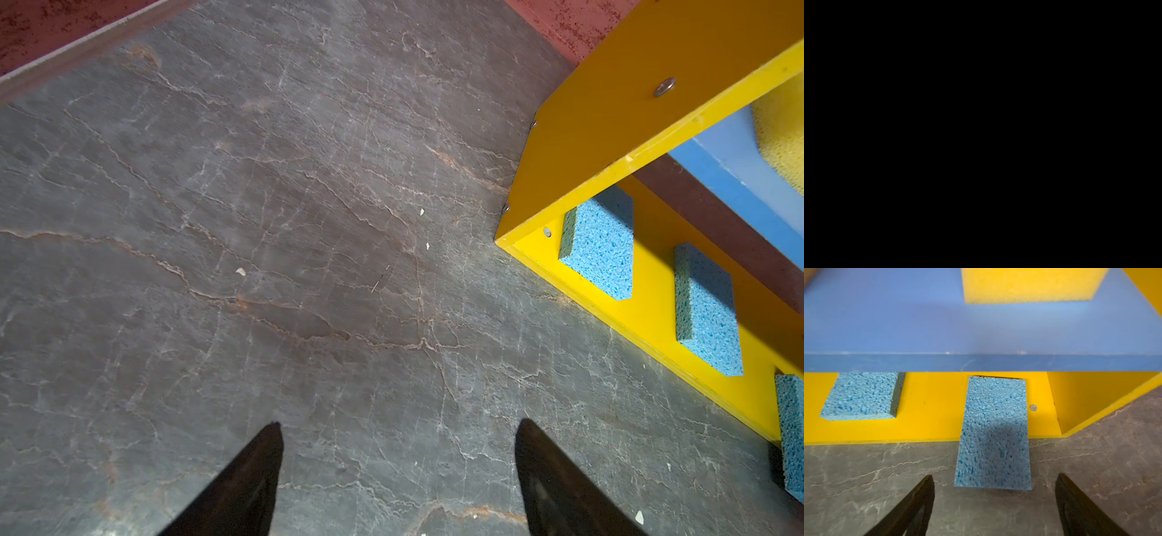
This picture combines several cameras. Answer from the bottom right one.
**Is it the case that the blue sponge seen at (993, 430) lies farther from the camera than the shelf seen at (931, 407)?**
No.

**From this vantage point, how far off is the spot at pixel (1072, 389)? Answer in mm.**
The depth is 158 mm.

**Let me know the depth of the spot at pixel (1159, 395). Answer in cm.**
22 cm.

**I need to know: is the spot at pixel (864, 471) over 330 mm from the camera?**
No.

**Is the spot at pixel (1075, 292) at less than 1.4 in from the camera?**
No.

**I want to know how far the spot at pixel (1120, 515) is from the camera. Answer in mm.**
Around 157 mm.

